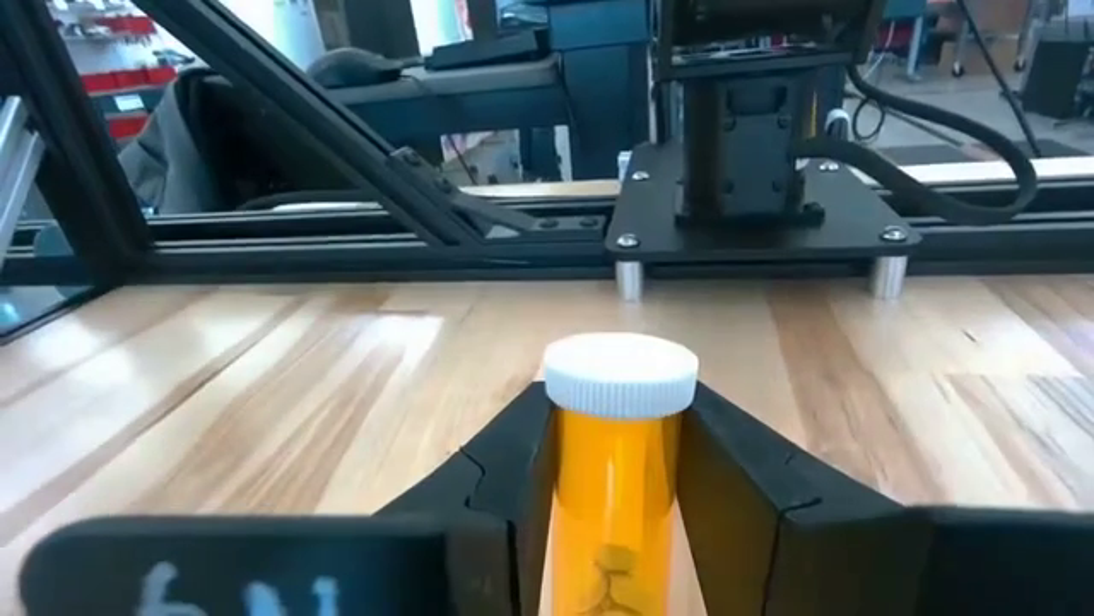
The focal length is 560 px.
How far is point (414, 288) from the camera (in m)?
0.317
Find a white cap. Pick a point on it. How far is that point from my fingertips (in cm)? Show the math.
Where the fingertips would meet: pixel (609, 405), depth: about 10.9 cm
White cap: pixel (617, 375), depth: about 9.2 cm
Forward = object depth - fingertip depth = 9.2 - 10.9 = -1.7 cm
Right of the fingertips: about 0.0 cm
Down from the fingertips: about -0.8 cm
Total distance = sqrt(forward^2 + right^2 + down^2) = sqrt((-1.7)^2 + 0.0^2 + (-0.8)^2) = 1.9 cm
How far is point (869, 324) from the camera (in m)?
0.234
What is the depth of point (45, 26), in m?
0.295
